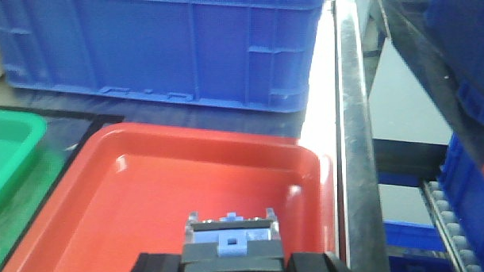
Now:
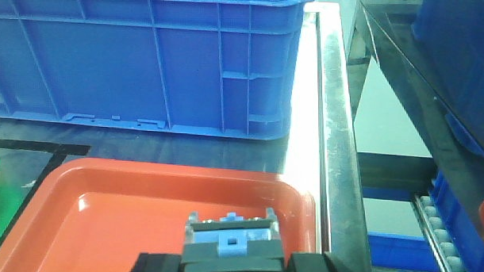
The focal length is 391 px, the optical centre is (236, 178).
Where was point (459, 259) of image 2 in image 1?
[464, 238]
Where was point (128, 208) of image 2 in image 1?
[161, 168]
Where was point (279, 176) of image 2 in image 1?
[298, 141]
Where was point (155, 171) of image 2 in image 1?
[187, 135]
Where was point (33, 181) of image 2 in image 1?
[75, 144]
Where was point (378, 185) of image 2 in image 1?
[389, 170]
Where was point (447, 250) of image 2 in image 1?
[454, 230]
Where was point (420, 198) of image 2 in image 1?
[429, 183]
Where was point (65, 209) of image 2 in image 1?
[104, 170]
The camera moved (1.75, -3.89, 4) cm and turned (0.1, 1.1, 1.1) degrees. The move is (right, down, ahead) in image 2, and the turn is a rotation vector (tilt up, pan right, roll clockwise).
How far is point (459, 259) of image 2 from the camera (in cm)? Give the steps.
In image 1: (464, 238)
Lens distortion: small
Without the rotation = (464, 238) rotated by (-0.1, -1.1, -1.1) degrees = (455, 234)
Disparity in y = 234 − 259 = -25 px
Pixels from centre = 234 − 178 = 56 px
Depth = (focal length × move down − pixels from centre × move ahead) ÷ disparity = (391 × (-3.89) − 56 × 4) ÷ (-25) = (-1520.99 − 224) ÷ (-25) = -1744.99 ÷ (-25) = 69.8 cm
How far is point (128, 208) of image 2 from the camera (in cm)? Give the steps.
In image 1: (161, 168)
Lens distortion: small
Without the rotation = (161, 168) rotated by (-0.1, -1.1, -1.1) degrees = (153, 170)
Disparity in y = 170 − 208 = -38 px
Pixels from centre = 170 − 178 = -8 px
Depth = (focal length × move down − pixels from centre × move ahead) ÷ disparity = (391 × (-3.89) − (-8) × 4) ÷ (-38) = (-1520.99 − (-32)) ÷ (-38) = -1488.99 ÷ (-38) = 39.2 cm
